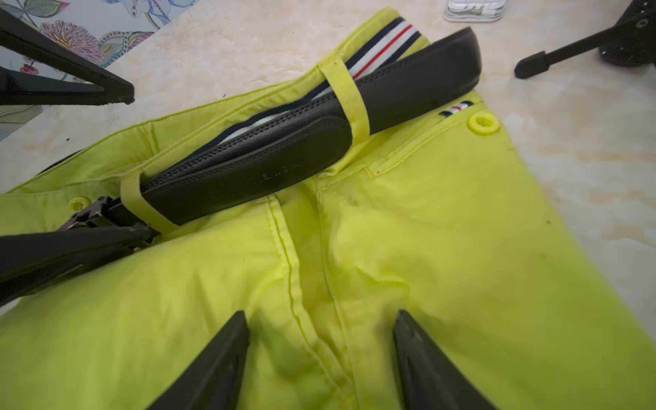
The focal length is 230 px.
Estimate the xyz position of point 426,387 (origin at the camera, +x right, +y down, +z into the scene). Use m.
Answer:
(0.033, 0.055, 0.071)

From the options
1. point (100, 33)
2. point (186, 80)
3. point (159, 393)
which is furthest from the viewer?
point (100, 33)

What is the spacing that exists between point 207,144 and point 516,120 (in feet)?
0.794

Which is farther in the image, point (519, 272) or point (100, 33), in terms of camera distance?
point (100, 33)

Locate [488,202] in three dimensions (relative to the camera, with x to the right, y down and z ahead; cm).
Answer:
(8.2, 0.3, 11.2)

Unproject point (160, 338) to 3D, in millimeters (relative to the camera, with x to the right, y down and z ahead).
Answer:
(-69, 57, 99)

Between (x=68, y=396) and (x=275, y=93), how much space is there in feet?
0.531

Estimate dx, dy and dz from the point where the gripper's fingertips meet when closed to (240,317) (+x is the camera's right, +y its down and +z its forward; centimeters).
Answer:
(-3.2, -0.7, -0.6)

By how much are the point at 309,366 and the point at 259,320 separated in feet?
0.086

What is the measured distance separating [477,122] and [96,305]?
0.216m

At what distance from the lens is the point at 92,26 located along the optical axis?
0.449 meters

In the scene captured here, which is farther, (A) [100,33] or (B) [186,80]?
(A) [100,33]

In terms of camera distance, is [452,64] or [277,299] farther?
[452,64]

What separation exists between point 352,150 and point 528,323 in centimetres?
10.8

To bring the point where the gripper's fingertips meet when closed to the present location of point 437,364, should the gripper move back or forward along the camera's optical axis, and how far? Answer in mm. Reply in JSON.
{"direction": "back", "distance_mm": 29}

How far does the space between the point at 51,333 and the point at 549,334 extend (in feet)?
0.681

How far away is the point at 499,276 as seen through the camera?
0.317 feet

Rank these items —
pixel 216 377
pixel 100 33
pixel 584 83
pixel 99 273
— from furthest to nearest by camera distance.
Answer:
1. pixel 100 33
2. pixel 584 83
3. pixel 99 273
4. pixel 216 377

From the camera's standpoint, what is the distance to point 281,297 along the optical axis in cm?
9.8

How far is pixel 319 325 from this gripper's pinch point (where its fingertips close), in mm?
5

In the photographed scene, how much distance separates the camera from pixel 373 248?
11.3 cm

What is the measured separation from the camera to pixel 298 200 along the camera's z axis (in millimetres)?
154

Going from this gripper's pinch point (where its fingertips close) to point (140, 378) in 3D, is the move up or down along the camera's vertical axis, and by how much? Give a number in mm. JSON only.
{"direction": "down", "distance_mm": 19}

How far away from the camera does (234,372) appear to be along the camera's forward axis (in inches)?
3.24

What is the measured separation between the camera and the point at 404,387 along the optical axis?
0.277ft

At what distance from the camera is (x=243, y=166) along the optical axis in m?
0.138

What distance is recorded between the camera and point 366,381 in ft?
0.283
